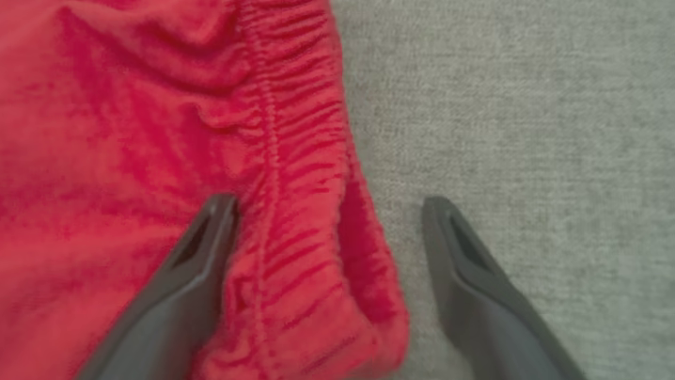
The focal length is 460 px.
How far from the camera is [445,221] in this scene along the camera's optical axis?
92 millimetres

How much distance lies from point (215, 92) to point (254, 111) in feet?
0.037

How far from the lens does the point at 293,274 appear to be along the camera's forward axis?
0.082m

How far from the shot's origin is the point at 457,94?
0.113 m

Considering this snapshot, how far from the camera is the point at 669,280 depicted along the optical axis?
8.7 cm

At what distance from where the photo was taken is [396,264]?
0.307 ft

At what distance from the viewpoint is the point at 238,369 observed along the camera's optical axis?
0.079 meters

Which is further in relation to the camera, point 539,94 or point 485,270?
point 539,94

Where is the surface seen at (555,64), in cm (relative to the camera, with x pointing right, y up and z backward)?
(5.3, 3.1, -11.5)

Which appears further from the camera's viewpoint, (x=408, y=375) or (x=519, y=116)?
(x=519, y=116)

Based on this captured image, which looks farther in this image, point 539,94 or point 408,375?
point 539,94

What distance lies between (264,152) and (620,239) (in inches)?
2.82

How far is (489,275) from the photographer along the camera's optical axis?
83mm

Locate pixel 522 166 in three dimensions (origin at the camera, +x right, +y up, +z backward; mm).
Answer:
(40, 5, -101)

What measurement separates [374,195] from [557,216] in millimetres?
37

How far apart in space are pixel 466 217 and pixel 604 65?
55 mm

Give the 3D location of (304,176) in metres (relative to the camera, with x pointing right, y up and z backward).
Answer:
(-0.007, 0.003, -0.092)

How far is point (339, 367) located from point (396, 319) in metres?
0.014

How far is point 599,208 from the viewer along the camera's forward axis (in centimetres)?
9.5

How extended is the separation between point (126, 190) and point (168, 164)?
0.011m

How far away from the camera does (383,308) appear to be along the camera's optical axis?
87 millimetres
